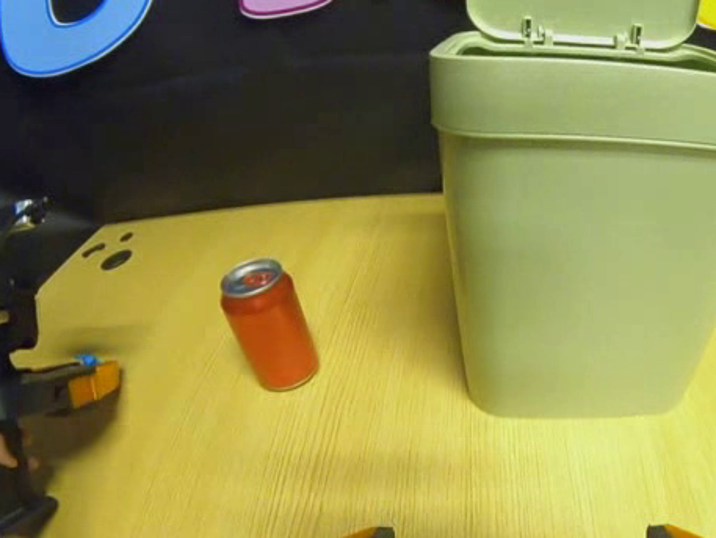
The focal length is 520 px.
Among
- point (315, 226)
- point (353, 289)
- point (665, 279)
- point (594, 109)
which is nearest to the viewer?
point (594, 109)

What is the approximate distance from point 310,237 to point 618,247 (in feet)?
1.531

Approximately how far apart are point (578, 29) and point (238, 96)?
420mm

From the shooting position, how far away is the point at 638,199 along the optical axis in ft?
0.747

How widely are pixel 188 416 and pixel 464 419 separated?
0.819 feet

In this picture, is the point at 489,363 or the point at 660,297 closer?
the point at 660,297

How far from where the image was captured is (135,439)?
0.414m

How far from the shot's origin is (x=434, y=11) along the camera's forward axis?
48.4 cm

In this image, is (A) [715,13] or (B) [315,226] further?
(B) [315,226]

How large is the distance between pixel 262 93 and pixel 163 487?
0.499m

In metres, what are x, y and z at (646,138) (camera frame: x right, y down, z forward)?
(0.131, -0.075, 0.205)

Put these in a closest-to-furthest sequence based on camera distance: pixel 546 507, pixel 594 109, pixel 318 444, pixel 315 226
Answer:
pixel 594 109 < pixel 546 507 < pixel 318 444 < pixel 315 226

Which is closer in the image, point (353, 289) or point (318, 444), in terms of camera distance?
point (318, 444)

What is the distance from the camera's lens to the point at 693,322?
26.6 centimetres

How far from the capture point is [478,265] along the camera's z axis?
0.937 ft

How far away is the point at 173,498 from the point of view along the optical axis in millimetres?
352

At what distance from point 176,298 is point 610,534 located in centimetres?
54.6

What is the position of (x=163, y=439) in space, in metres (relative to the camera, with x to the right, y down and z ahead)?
(-0.185, 0.160, 0.408)

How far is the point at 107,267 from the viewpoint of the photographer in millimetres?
729

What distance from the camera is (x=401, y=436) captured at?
36.4cm

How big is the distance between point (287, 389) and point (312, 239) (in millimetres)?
280

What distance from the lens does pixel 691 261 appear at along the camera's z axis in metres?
0.240

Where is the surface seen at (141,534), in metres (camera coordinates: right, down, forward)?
(-0.193, 0.219, 0.324)
